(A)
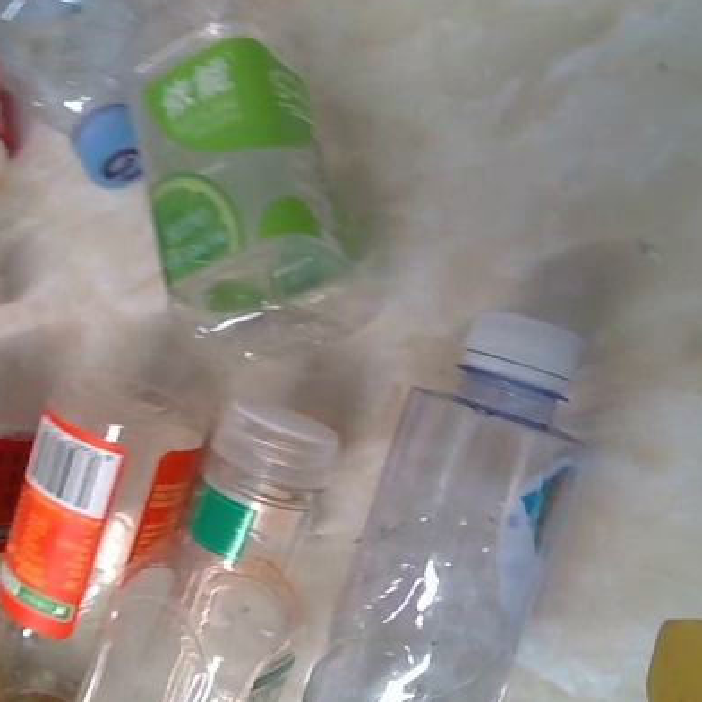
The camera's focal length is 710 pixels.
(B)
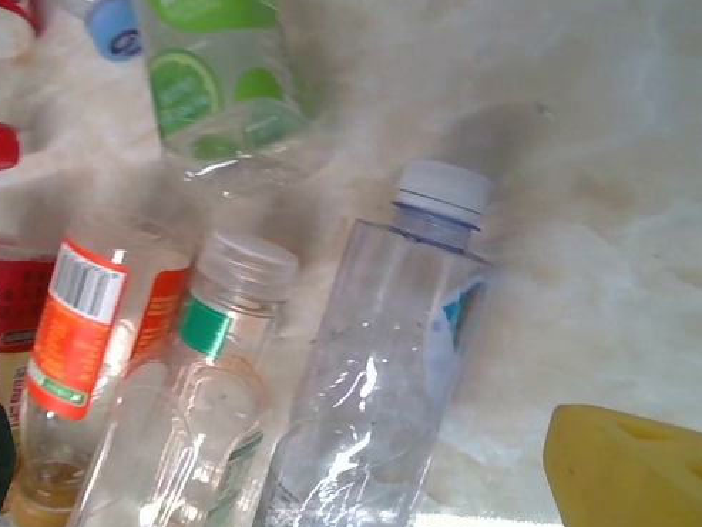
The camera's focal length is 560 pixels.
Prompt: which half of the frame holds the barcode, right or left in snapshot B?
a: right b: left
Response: b

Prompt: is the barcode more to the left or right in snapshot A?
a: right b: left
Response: b

